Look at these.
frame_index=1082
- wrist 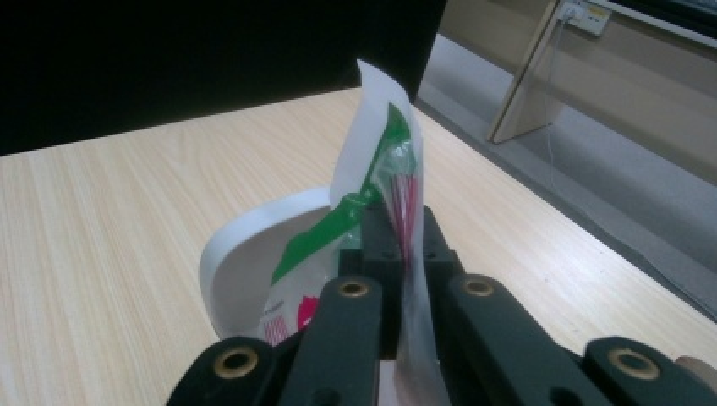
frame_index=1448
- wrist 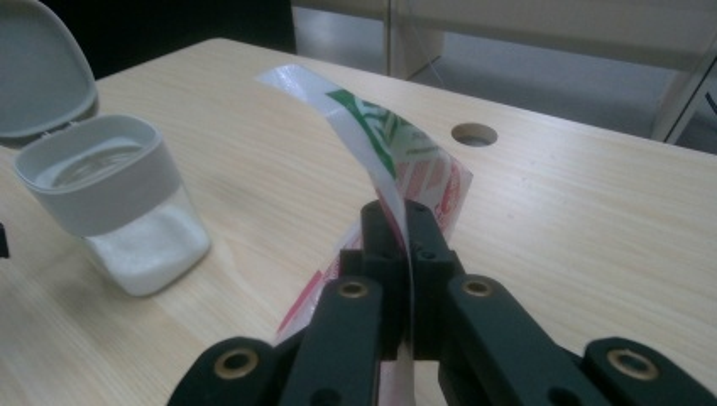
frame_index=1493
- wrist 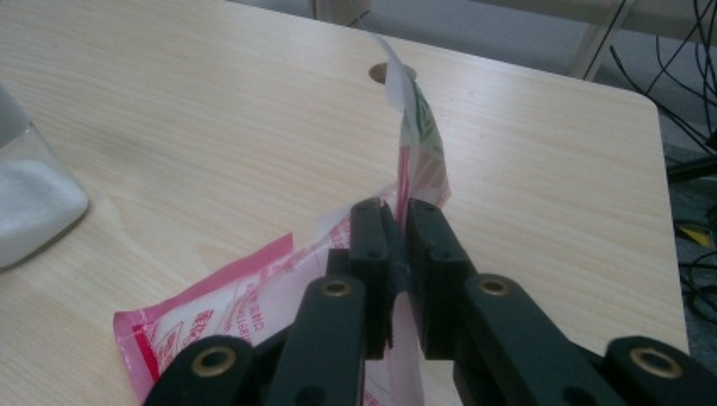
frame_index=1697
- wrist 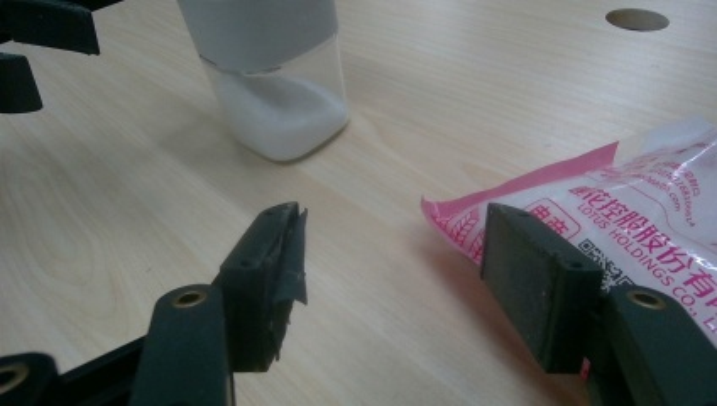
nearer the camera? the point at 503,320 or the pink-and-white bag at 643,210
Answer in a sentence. Looking at the point at 503,320 and the pink-and-white bag at 643,210, the camera sits closer to the pink-and-white bag at 643,210.
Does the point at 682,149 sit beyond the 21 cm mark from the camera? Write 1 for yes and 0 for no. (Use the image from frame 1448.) 1
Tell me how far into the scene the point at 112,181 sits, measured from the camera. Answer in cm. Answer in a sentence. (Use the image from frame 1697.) The point at 112,181 has a depth from the camera of 24.8 cm.
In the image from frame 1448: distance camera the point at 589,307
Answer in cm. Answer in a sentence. The range from the camera to the point at 589,307 is 24.3 cm.
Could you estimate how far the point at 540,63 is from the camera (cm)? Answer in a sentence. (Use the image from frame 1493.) The depth of the point at 540,63 is 174.0 cm.
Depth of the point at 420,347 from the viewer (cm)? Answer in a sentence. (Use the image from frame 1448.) The range from the camera to the point at 420,347 is 7.7 cm.
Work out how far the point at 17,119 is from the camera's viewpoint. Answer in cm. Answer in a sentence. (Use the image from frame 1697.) The point at 17,119 appears at a camera distance of 31.7 cm.
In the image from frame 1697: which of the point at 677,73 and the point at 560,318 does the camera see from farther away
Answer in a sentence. Of the point at 677,73 and the point at 560,318, the one with the larger depth is the point at 677,73.
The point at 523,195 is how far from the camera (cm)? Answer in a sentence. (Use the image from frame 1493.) The camera sees the point at 523,195 at a depth of 26.0 cm.
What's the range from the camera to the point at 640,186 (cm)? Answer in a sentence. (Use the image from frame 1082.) The scene depth at the point at 640,186 is 178.1 cm.
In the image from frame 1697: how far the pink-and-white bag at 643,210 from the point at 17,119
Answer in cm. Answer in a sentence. The pink-and-white bag at 643,210 and the point at 17,119 sit about 44.3 cm from each other.
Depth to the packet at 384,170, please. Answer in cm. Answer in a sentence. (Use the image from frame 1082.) Measured from the camera, the packet at 384,170 is 10.5 cm away.
